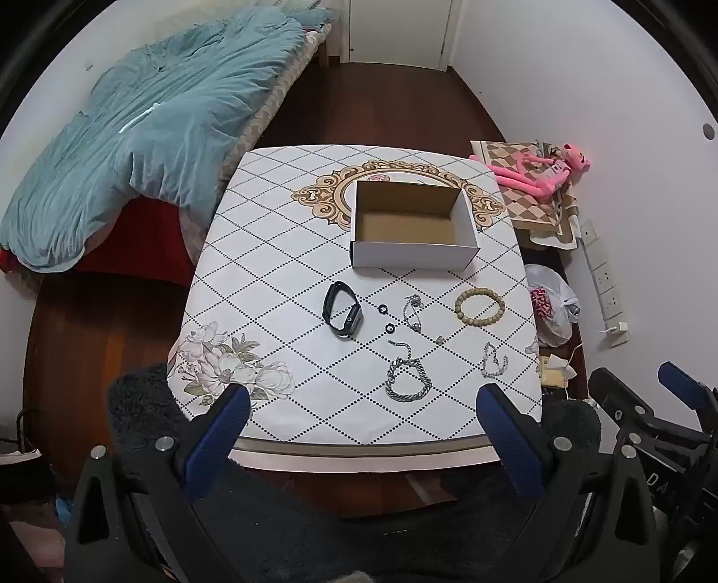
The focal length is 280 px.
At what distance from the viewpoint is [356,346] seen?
14.56 inches

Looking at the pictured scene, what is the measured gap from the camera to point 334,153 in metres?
0.518

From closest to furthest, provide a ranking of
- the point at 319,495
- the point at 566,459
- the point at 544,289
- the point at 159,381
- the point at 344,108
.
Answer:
the point at 566,459 < the point at 159,381 < the point at 319,495 < the point at 544,289 < the point at 344,108

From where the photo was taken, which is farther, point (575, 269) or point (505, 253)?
point (575, 269)

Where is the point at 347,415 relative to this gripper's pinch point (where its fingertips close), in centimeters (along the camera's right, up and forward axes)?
(-1.8, -10.7, 20.5)

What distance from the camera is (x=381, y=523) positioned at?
12.43 inches

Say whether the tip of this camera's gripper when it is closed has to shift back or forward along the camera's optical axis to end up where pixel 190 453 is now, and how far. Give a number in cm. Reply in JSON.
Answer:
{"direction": "back", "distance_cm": 6.6}

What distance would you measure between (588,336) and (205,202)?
1.162 m

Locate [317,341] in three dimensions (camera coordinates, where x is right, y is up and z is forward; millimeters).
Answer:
(-60, -49, 370)

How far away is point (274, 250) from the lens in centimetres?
42.2

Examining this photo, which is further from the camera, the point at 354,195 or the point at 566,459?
the point at 354,195

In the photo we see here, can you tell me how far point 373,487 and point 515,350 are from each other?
578mm

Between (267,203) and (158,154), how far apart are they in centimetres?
24.8

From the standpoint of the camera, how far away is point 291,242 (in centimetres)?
42.8

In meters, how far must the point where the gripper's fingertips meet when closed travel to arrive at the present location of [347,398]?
0.230

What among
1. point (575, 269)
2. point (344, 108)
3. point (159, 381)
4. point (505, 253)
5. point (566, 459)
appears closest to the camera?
point (566, 459)

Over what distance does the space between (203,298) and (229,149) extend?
341mm

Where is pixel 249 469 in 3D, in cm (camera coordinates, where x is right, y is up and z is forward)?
(-15.3, -22.5, 30.7)

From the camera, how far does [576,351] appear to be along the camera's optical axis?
0.763 meters

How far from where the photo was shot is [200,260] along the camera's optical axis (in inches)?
16.19

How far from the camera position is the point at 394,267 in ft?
1.355

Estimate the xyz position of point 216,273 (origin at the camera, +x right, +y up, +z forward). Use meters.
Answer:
(-0.235, 0.052, 0.403)

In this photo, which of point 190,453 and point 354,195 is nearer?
point 190,453

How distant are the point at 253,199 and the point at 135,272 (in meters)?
0.532

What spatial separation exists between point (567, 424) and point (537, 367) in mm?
115

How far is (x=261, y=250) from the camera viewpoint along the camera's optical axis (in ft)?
1.381

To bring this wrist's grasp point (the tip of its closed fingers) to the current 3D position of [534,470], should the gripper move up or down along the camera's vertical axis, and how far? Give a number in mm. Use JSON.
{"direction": "down", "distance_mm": 17}
